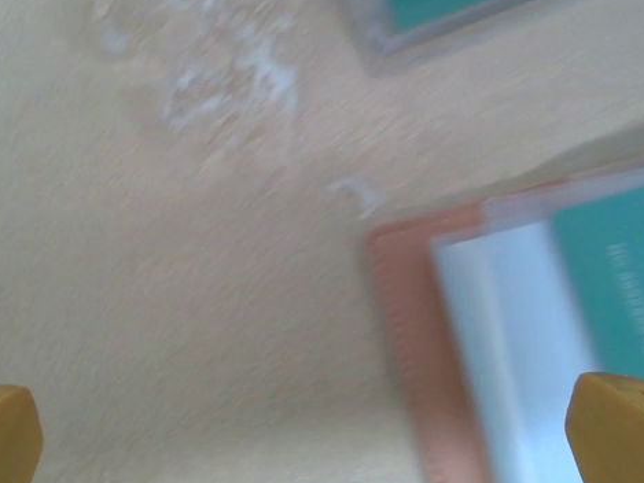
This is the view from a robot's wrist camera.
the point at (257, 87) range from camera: 159 millimetres.
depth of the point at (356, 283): 154 millimetres.
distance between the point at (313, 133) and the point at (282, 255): 37 millimetres.
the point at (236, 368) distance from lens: 153 millimetres.
